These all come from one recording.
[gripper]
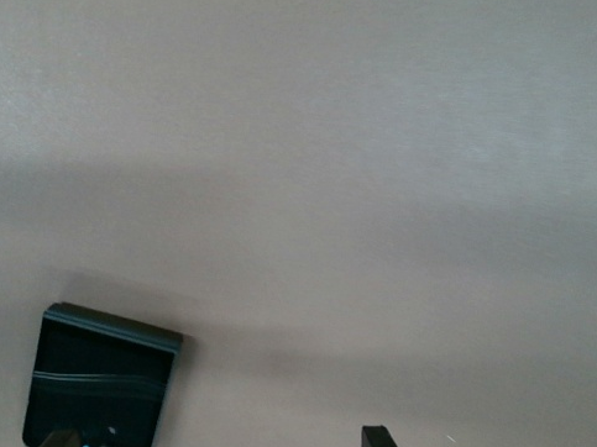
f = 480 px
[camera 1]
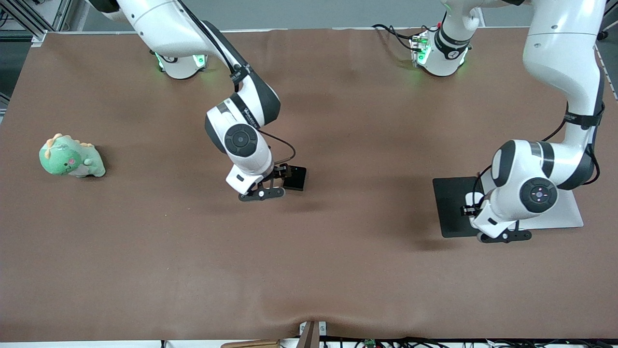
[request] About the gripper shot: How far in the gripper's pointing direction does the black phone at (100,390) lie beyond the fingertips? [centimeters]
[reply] 8.2 cm.
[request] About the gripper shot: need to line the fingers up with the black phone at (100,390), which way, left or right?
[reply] Left.
